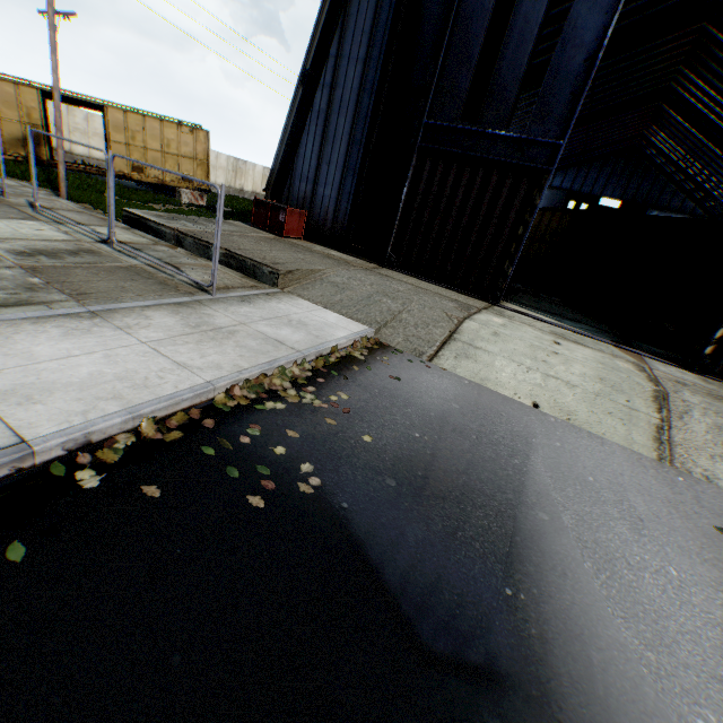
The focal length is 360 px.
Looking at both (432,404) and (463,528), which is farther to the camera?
(432,404)

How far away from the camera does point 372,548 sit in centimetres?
324

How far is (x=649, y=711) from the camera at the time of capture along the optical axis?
258 cm

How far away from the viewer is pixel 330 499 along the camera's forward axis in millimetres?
3631

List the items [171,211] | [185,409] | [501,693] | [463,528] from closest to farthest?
[501,693] → [463,528] → [185,409] → [171,211]

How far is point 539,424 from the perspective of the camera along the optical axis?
6.45 meters

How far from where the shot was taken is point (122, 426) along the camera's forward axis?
3697 mm

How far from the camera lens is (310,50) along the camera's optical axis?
13.6 m

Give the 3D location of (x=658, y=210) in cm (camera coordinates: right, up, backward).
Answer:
(3681, 1872, -4488)

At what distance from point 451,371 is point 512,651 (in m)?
5.45

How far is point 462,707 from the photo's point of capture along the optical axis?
2.32 metres

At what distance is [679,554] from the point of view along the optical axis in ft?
13.8

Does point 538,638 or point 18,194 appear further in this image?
point 18,194

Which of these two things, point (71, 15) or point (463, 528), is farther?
point (71, 15)

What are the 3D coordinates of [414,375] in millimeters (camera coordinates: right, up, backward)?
(1021, -275, -7027)

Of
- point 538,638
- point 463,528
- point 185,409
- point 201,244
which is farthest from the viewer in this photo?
point 201,244

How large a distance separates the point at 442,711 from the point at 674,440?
6953mm

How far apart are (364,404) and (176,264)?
6.75 m

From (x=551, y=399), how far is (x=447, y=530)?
4800 mm

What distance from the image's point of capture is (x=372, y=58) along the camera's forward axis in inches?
511

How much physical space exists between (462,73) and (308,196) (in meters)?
7.09

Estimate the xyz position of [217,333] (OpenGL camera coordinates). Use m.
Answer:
(-2.41, 0.46, -6.05)

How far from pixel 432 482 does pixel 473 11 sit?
14.2 m
